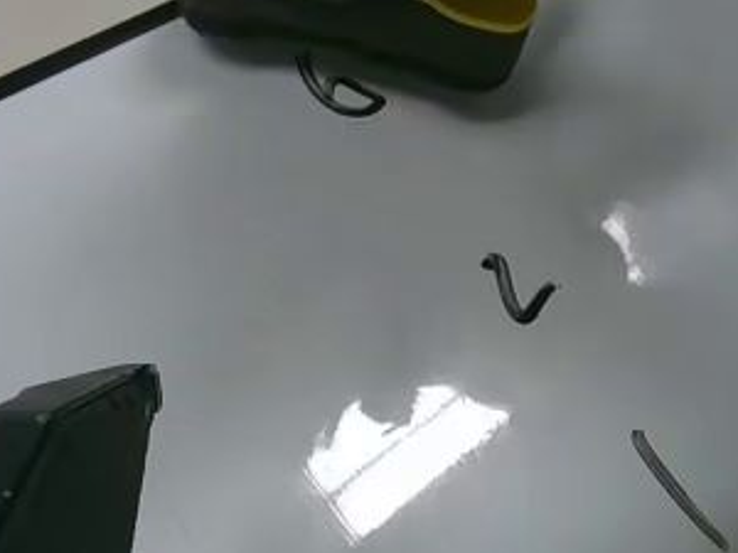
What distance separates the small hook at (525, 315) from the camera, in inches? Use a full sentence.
In camera coordinates, the small hook at (525, 315) has a depth of 6.9 in.
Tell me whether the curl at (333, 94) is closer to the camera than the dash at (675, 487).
no
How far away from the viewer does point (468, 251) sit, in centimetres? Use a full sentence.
The distance between the lens and point (468, 251) is 18.1 cm.
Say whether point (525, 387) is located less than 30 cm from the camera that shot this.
yes
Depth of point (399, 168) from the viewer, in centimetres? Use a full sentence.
Along the camera's viewing axis, point (399, 168) is 18.8 cm out.
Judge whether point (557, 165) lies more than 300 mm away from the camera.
no
